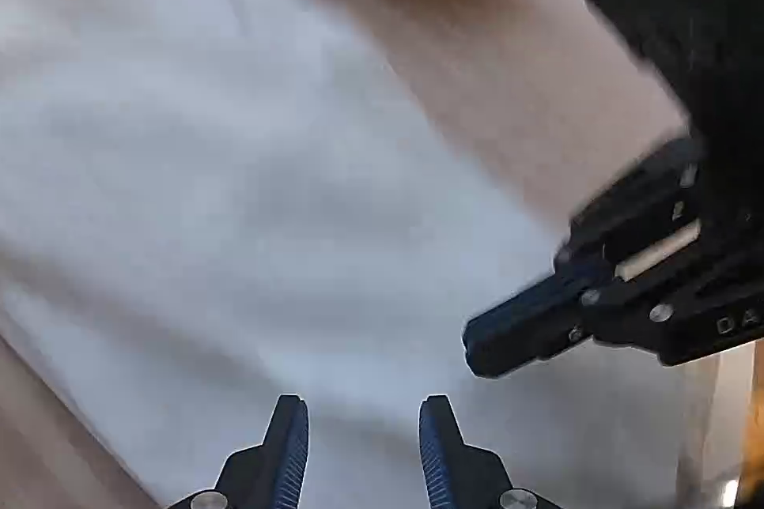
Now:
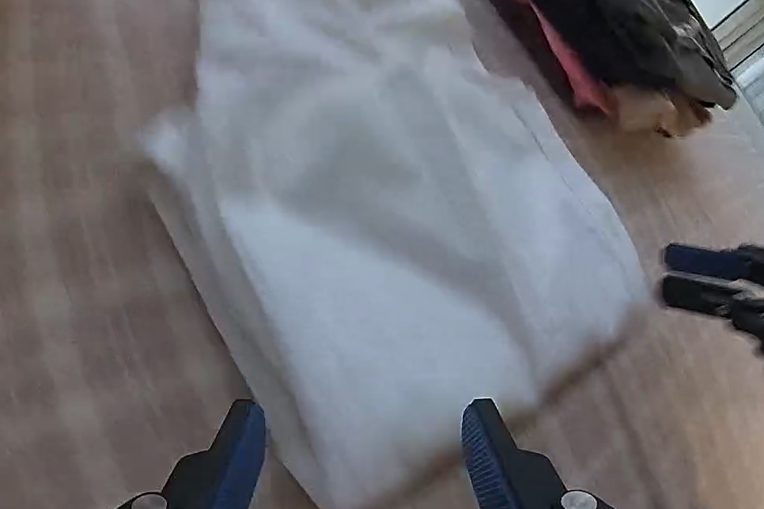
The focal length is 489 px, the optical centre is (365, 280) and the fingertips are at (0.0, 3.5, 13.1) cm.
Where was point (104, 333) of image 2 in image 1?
out of view
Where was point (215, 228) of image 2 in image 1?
out of view
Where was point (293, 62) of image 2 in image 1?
[34, 58]
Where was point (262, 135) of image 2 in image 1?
[19, 142]
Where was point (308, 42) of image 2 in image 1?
[47, 32]
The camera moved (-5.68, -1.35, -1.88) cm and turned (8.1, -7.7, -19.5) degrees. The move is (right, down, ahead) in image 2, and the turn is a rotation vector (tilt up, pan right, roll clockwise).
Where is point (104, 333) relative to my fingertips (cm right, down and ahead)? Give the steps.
Match in image 1: out of view, so can't triangulate
Depth by eye ≈ 15.2 cm
Right of the camera ≈ -9.1 cm
Down from the camera ≈ 1.9 cm
Offset = (right, down, depth) − fingertips = (-9.1, 1.9, 15.2) − (0.0, 3.5, 13.1) = (-9.1, -1.6, 2.1) cm
Would closing now pinch that exact spot? no
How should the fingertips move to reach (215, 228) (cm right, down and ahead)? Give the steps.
Match in image 1: out of view, so can't triangulate
Depth by eye ≈ 17.6 cm
Right of the camera ≈ -5.6 cm
Down from the camera ≈ -1.9 cm
Offset = (right, down, depth) − fingertips = (-5.6, -1.9, 17.6) − (0.0, 3.5, 13.1) = (-5.6, -5.4, 4.5) cm
Would closing now pinch that exact spot? no
